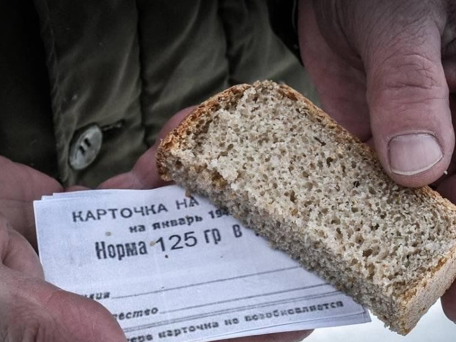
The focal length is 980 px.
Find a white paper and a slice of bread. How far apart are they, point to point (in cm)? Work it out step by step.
White paper: pixel (179, 269), depth ≈ 28.1 cm
Slice of bread: pixel (320, 197), depth ≈ 28.5 cm
Offset across the image ≈ 4.5 cm
Depth offset = 28.5 − 28.1 = 0.4 cm
Straight-line distance = √(offset across the image² + depth offset²) = √(4.5² + 0.4²) = 4.5 cm
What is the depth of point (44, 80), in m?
0.29
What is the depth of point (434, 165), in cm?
27.1
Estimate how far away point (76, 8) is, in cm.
27.7
